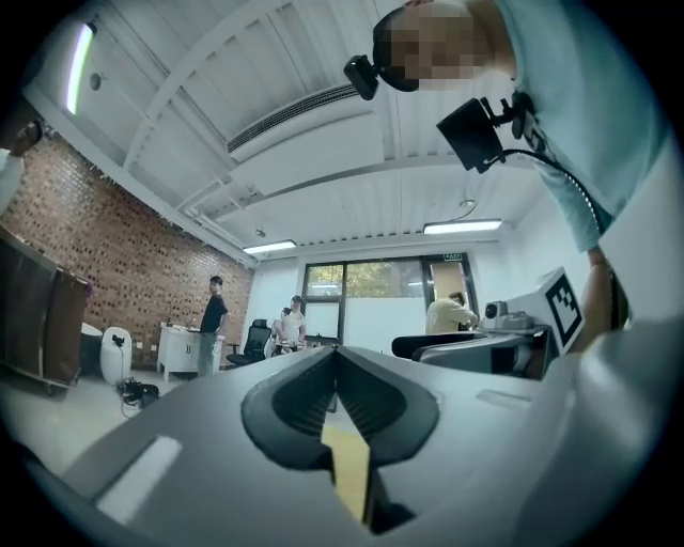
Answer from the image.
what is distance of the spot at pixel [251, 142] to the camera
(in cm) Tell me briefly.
The depth of the spot at pixel [251, 142] is 115.8 cm.

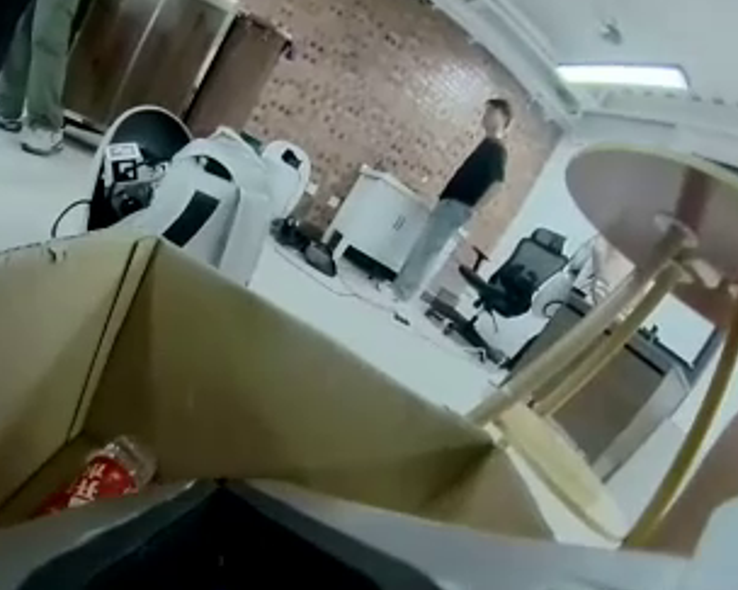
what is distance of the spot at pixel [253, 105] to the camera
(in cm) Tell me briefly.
The depth of the spot at pixel [253, 105] is 188.4 cm.

